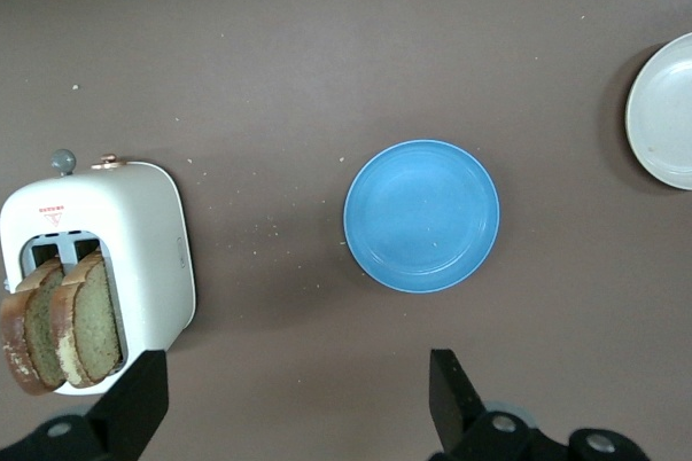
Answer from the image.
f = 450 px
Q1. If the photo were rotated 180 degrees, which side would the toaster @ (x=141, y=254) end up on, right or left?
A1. Right

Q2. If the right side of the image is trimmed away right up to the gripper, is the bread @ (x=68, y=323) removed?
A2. No

